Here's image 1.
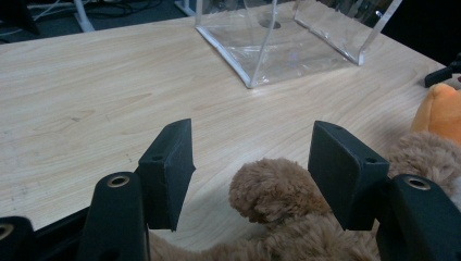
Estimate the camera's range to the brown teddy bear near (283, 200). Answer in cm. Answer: The depth is 14.7 centimeters.
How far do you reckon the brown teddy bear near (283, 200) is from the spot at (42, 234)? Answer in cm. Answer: Around 12.0 centimeters.
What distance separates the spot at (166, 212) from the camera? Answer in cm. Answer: Close to 7.7 centimeters.
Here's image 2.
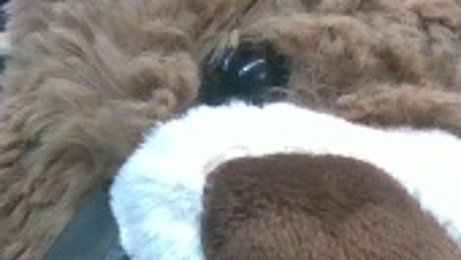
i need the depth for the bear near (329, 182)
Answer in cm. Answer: 8.0 centimeters.
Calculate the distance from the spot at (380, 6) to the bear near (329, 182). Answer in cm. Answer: It's about 3.3 centimeters.
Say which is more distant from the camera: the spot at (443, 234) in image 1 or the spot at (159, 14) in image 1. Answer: That's the spot at (159, 14) in image 1.
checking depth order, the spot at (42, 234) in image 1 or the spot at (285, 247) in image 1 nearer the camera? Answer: The spot at (42, 234) in image 1 is closest.
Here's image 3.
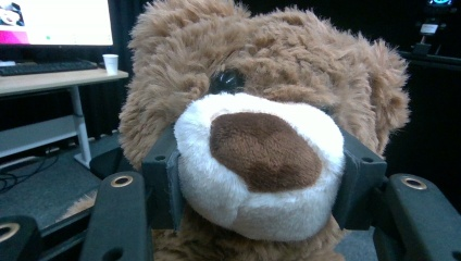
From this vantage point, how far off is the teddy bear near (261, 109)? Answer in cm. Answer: 8.6 centimeters or so.
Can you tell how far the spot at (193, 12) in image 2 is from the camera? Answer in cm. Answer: 10.3 centimeters or so.
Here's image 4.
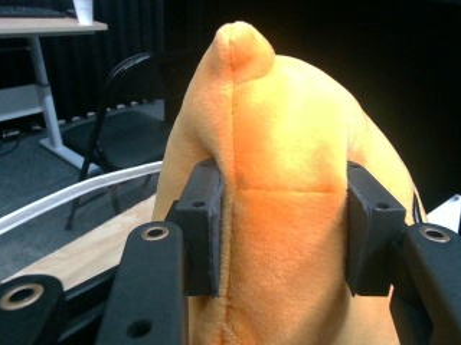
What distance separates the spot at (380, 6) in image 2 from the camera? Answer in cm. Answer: Approximately 9.7 centimeters.
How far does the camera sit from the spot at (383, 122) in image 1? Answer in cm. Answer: Roughly 34.1 centimeters.
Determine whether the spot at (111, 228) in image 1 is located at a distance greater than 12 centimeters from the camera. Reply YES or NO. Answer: NO
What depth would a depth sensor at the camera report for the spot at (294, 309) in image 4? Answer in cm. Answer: Maybe 8.3 centimeters.
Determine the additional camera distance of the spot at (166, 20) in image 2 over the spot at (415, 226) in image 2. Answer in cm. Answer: My estimate is 2.7 centimeters.
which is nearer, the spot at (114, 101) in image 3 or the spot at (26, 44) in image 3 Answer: The spot at (26, 44) in image 3 is the nearer one.
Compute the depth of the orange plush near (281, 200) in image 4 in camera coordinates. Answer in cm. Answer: The camera is 8.7 centimeters from the orange plush near (281, 200) in image 4.
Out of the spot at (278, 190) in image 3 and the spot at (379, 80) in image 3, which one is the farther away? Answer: It's the spot at (379, 80) in image 3.
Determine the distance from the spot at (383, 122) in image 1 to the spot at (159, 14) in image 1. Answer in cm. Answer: ~189.6 centimeters
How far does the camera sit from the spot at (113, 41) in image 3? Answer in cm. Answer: Roughly 155.8 centimeters from the viewpoint.
